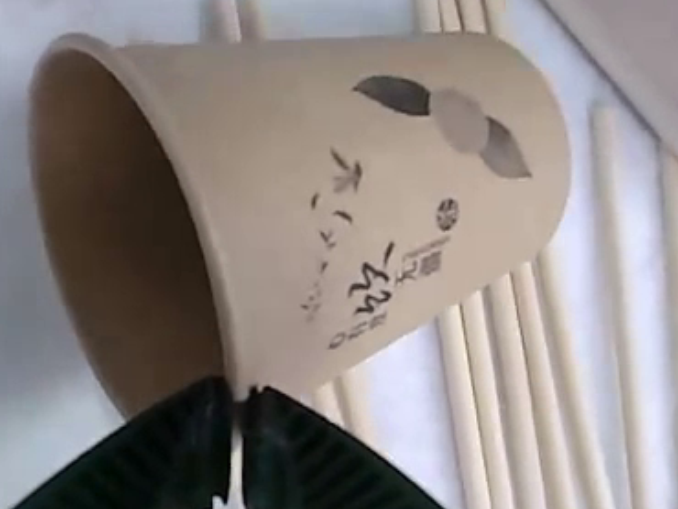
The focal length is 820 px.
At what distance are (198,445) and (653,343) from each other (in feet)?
0.481

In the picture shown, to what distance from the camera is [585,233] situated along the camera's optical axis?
8.86 inches

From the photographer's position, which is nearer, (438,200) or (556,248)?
(438,200)

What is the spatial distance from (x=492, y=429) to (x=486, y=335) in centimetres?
2.3

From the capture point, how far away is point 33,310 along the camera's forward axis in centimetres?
18.1

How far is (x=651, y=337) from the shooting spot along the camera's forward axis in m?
0.222

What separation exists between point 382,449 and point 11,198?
0.104 meters

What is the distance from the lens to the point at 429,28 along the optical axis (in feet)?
0.749

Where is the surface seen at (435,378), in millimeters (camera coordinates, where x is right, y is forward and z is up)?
(24, 203, -30)

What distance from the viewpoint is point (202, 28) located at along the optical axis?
0.211m

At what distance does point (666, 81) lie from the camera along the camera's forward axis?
211mm

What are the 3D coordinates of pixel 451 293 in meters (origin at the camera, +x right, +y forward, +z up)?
(0.023, 0.169, -0.008)

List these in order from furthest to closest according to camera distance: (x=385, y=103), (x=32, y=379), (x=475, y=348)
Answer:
(x=475, y=348) > (x=32, y=379) > (x=385, y=103)

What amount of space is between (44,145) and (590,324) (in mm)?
141

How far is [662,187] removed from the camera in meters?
0.233

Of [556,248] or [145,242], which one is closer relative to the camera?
[145,242]

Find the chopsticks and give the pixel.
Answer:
(638, 414)

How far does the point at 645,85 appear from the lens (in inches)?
8.48
